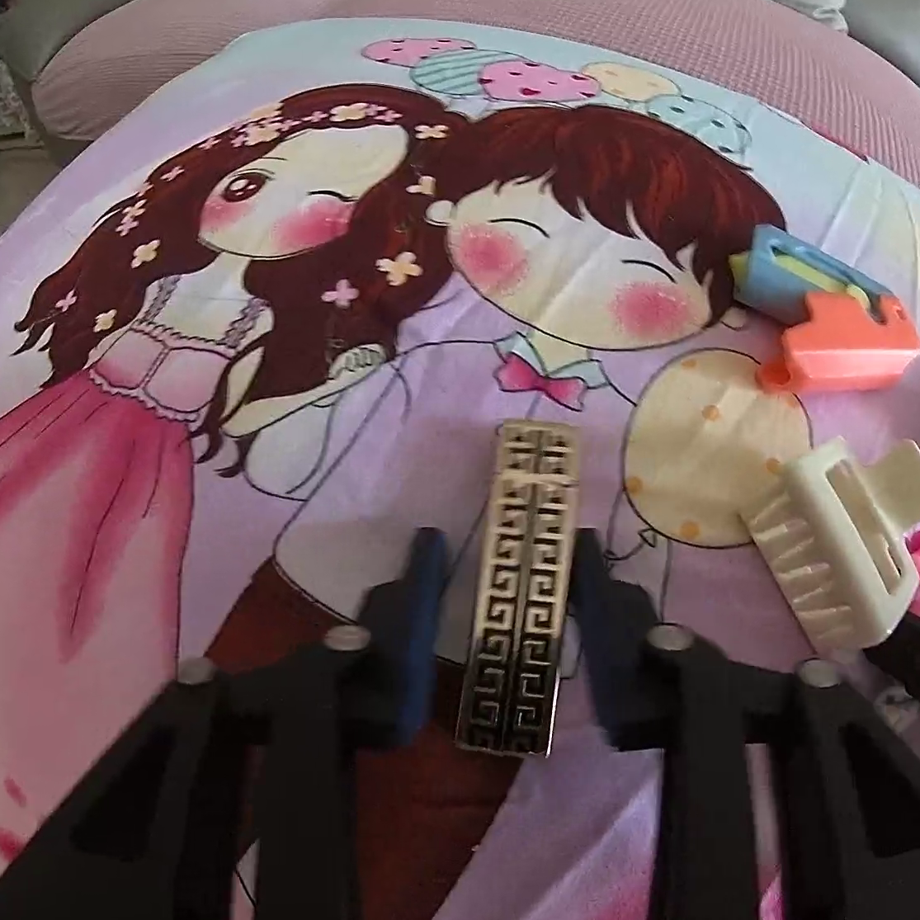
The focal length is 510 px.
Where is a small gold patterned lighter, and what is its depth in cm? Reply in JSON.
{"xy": [510, 691], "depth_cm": 9.5}
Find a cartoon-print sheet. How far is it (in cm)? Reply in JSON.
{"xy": [266, 326], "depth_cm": 14.5}
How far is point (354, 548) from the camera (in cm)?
11.7
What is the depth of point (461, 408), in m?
0.138
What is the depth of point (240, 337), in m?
0.143
